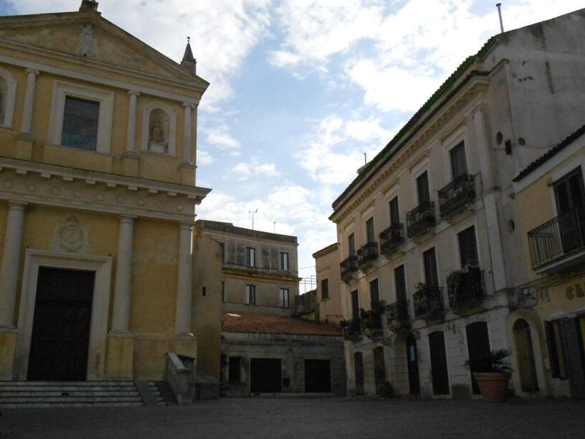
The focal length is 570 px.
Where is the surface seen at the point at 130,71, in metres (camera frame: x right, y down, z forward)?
(-6.68, -6.07, 23.18)

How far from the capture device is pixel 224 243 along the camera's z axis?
45.2 metres

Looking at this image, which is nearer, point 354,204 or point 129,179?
point 129,179

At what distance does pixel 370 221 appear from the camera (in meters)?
28.3

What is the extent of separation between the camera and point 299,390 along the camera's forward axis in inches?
1381

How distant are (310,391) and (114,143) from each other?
816 inches

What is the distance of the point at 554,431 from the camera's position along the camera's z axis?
299 inches

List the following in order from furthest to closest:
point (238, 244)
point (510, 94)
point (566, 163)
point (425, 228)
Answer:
point (238, 244) → point (425, 228) → point (510, 94) → point (566, 163)

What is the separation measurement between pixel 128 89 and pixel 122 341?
1018 centimetres

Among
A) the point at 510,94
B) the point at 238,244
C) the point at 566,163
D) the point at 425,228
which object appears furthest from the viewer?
the point at 238,244

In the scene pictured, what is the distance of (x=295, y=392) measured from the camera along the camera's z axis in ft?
114

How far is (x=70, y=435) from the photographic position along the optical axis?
9.11 metres

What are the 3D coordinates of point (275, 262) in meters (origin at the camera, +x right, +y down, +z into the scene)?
(-1.44, 3.57, 47.90)

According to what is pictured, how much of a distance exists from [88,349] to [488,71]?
16.5 m

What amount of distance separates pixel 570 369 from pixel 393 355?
10710mm

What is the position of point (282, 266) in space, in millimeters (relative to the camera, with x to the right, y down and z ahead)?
(-839, 3974, 48394)

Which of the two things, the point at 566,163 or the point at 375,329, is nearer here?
the point at 566,163

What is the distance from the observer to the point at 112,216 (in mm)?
21302

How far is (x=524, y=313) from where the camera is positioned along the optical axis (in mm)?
16557

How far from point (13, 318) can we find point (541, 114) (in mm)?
18415

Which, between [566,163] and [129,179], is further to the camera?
[129,179]

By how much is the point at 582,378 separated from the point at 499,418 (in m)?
5.54

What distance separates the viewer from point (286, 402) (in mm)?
19871
